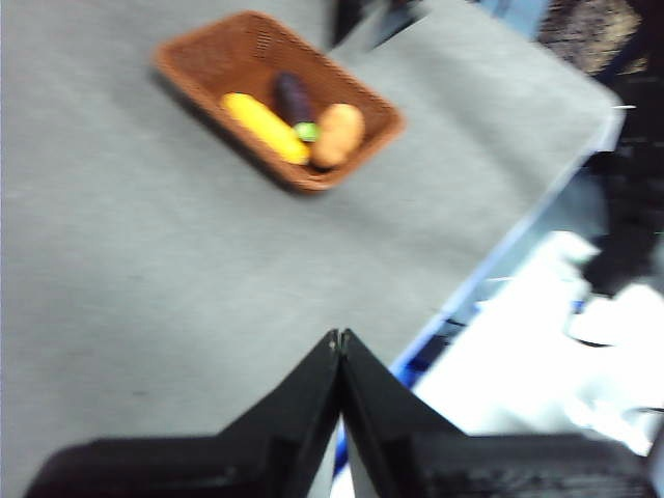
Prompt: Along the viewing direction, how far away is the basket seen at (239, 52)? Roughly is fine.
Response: The basket seen at (239, 52) appears at a camera distance of 0.66 m.

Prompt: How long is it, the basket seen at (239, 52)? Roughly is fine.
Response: Based on the photo, the length of the basket seen at (239, 52) is estimated at 0.28 m.

